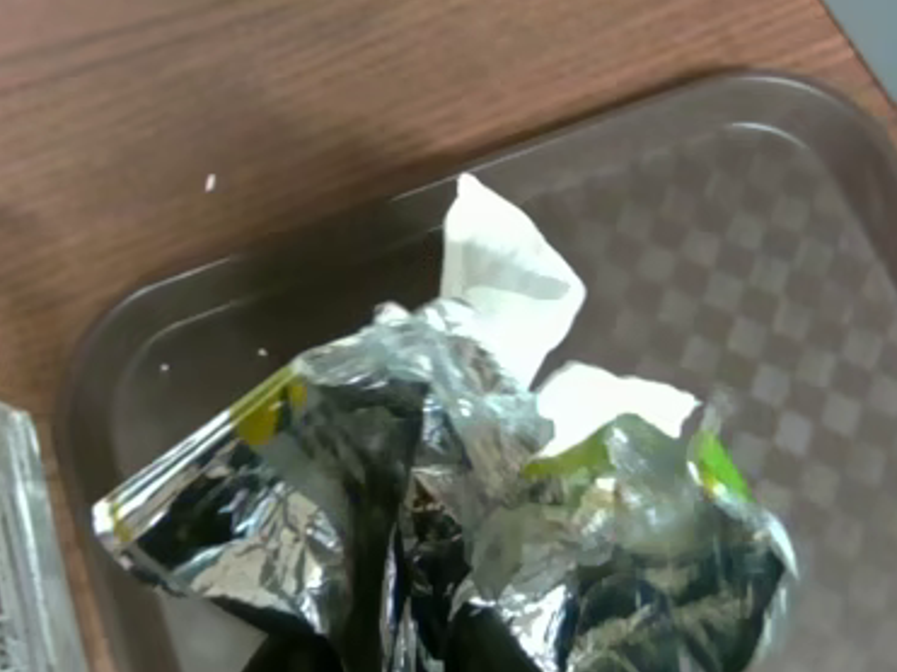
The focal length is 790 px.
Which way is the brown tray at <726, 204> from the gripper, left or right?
right
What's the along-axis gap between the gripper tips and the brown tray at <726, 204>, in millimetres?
approx. 205 mm
